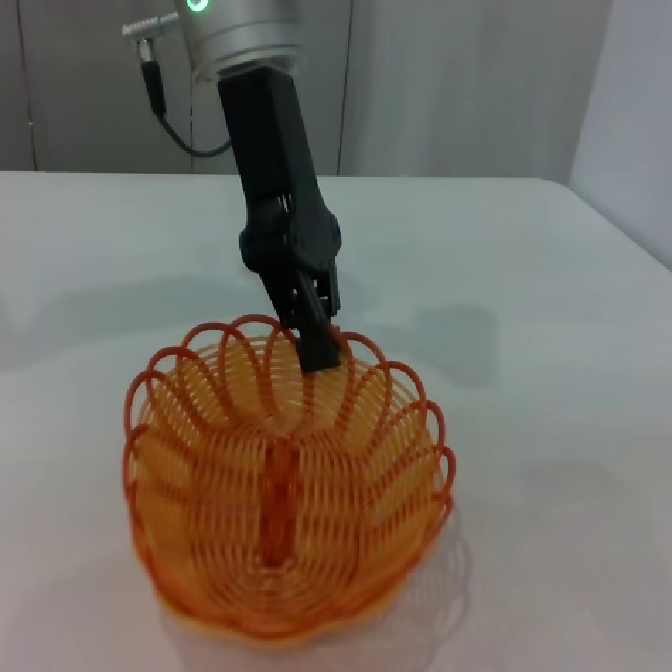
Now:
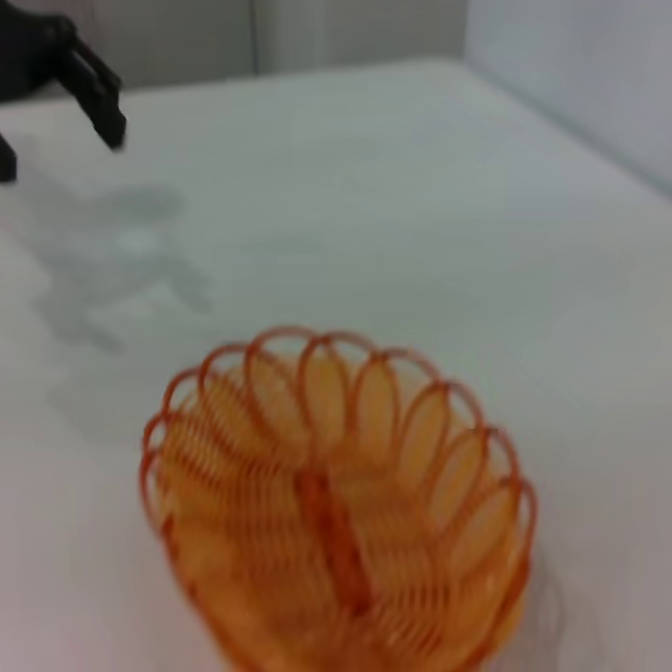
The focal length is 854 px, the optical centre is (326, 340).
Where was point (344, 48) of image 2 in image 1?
[432, 155]
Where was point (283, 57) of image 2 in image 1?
[367, 154]
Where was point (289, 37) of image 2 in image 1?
[376, 136]
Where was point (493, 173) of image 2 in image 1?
[594, 318]
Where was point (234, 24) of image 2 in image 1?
[323, 116]
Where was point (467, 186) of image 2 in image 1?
[566, 329]
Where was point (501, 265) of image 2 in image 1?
[603, 430]
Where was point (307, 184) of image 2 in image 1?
[390, 303]
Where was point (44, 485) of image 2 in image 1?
[49, 641]
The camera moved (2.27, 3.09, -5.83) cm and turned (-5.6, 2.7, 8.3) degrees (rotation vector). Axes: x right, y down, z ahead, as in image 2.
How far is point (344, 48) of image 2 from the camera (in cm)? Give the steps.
Same point in image 1: (432, 155)
Lens distortion: small
With the camera's turn undone = (432, 155) rotated by (5.6, -2.7, -8.3) degrees = (359, 56)
Shift in x = 359 - 344 = 15 px
Pixels from centre = 359 - 326 = 33 px
Depth = (focal length * move right - pixels from centre * move ahead) / shift = (854 * 2.27 - 33 * (-5.83)) / 15 = (1938.58 - (-192.39)) / 15 = 2130.97 / 15 = 142.1 cm
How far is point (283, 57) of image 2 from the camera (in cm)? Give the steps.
Same point in image 1: (367, 154)
Lens distortion: small
With the camera's turn undone = (367, 154) rotated by (5.6, -2.7, -8.3) degrees = (293, 64)
Shift in x = 293 - 283 = 10 px
Pixels from centre = 293 - 326 = -33 px
Depth = (focal length * move right - pixels from centre * move ahead) / shift = (854 * 2.27 - (-33) * (-5.83)) / 10 = (1938.58 - 192.39) / 10 = 1746.19 / 10 = 174.6 cm
